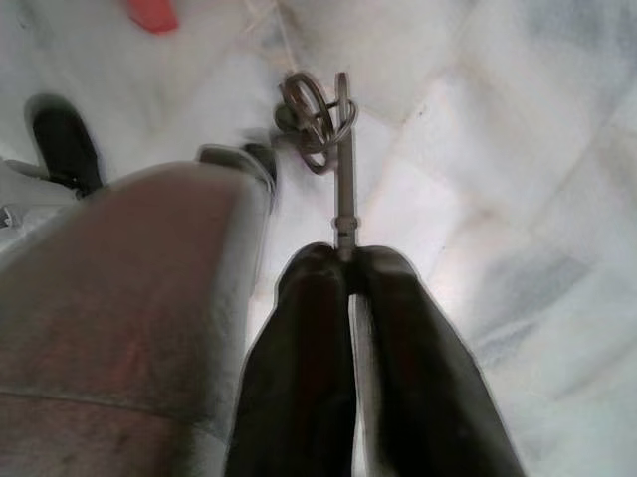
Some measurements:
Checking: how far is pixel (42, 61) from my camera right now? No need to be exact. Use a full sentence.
The estimated depth of pixel (42, 61) from the camera is 52 centimetres.

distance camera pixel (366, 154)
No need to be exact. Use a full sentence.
Relative to the camera, pixel (366, 154) sits at a depth of 59 centimetres.

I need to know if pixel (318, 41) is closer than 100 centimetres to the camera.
Yep.

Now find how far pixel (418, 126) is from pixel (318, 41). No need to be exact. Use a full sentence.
The straight-line distance between pixel (318, 41) and pixel (418, 126) is 18 centimetres.

